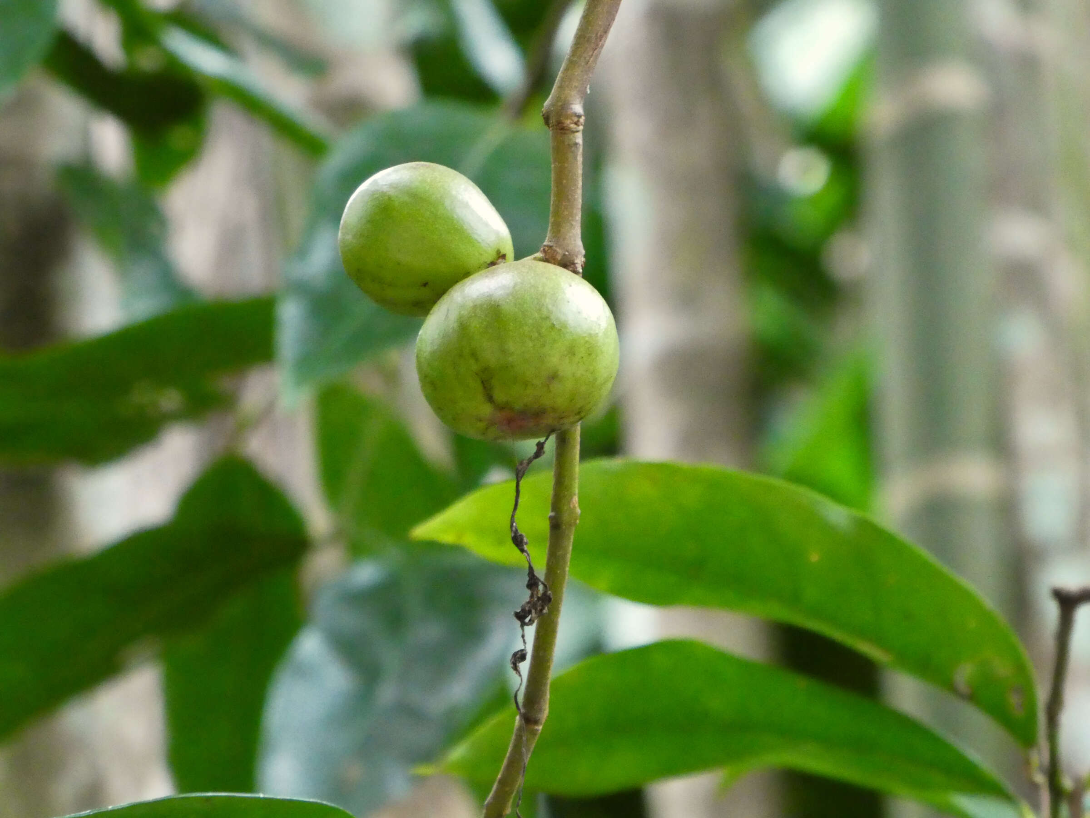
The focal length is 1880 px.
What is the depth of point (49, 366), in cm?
39.6
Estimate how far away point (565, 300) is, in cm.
21.3
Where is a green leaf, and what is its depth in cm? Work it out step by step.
Position in the image: (770, 570)
Opposite edges: (469, 495), (1023, 652)
Span in pixels = √((1023 − 469)² + (652 − 495)²) = 576 px
True span ≈ 9.1 cm
Depth = focal length × true span / span in pixels = 1880 × 9.1 / 576 = 29.7 cm
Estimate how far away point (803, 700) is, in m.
0.319
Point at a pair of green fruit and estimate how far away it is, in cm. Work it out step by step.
Position in the image: (478, 306)
Opposite edges: (364, 183), (582, 417)
Span in pixels = √((582 − 364)² + (417 − 183)²) = 320 px
True span ≈ 3.7 cm
Depth = focal length × true span / span in pixels = 1880 × 3.7 / 320 = 21.7 cm
